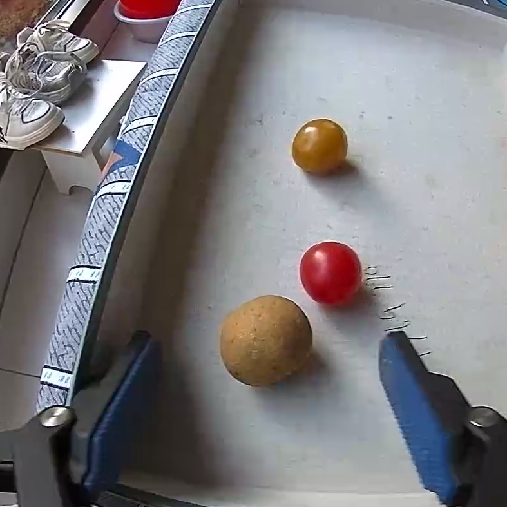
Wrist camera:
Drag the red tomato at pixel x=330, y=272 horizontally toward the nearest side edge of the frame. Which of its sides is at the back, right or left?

left

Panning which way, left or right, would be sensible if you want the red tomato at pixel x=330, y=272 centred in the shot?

right

